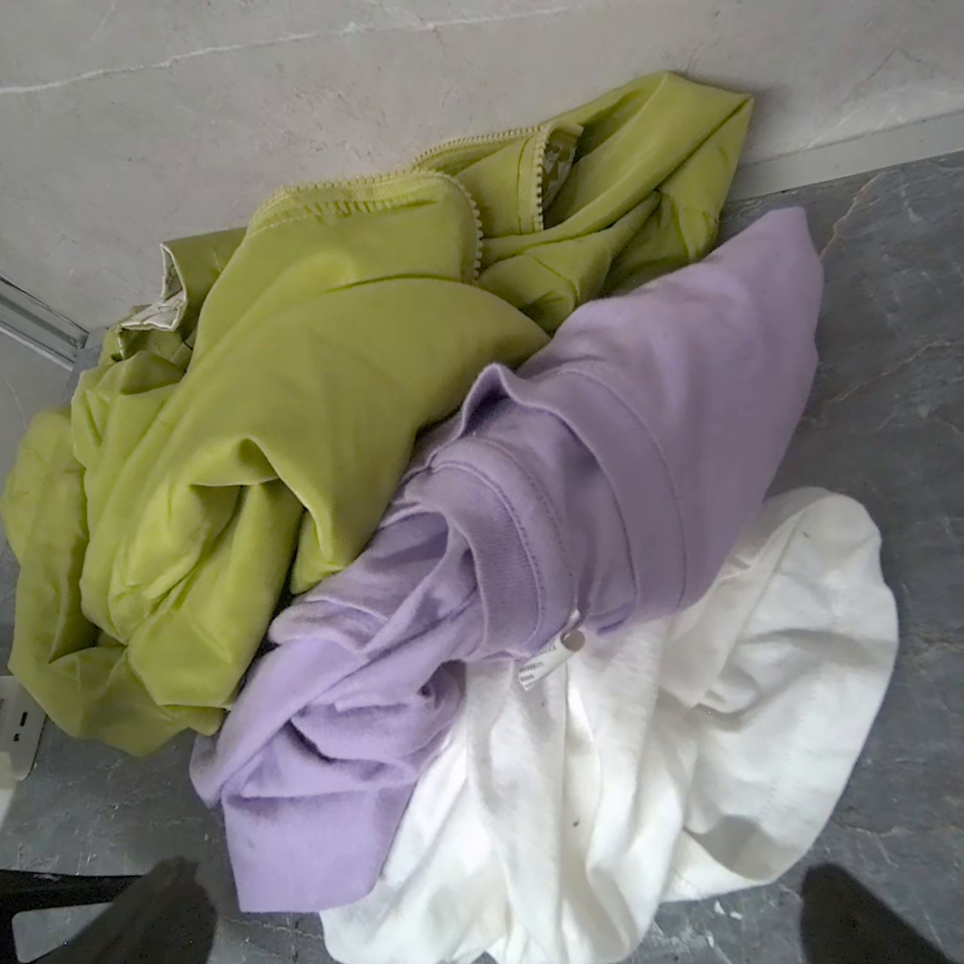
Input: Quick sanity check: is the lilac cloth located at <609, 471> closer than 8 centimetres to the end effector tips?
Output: no
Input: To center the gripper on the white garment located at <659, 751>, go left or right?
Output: Should be right.
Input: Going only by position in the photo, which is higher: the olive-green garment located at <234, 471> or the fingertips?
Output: The olive-green garment located at <234, 471> is higher in the photo.
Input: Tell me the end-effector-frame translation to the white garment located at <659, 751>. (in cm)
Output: The gripper should go 5 centimetres right, 6 centimetres down and 9 centimetres forward.
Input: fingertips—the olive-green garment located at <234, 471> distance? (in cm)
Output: 14 centimetres away.
